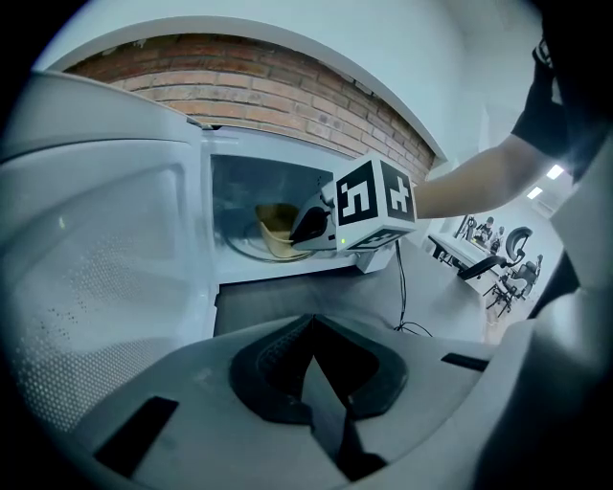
**Question:** Which is closer to the camera if you compare the surface at <188, 185> and the surface at <317, 267>?
[A] the surface at <317, 267> [B] the surface at <188, 185>
**Answer:** B

**Question:** Determine the distance from the surface at <286, 194> to the surface at <317, 267>.
[A] 148 millimetres [B] 78 millimetres [C] 279 millimetres
**Answer:** C

**Question:** Which is the far one, the surface at <199, 288> or the surface at <309, 123>?
[A] the surface at <199, 288> [B] the surface at <309, 123>
**Answer:** B

**Question:** From the camera's point of view, how much farther is the surface at <288, 118> than the surface at <428, 323>?
[A] 876 millimetres [B] 87 millimetres [C] 188 millimetres [D] 405 millimetres
**Answer:** C

**Question:** Estimate the camera's range to the surface at <286, 194>.
[A] 1266 millimetres [B] 463 millimetres [C] 766 millimetres
**Answer:** B

**Question:** Not the pixel distance, the real one: how far is the surface at <309, 123> from the surface at <199, 288>?
[A] 654 millimetres [B] 377 millimetres
**Answer:** A

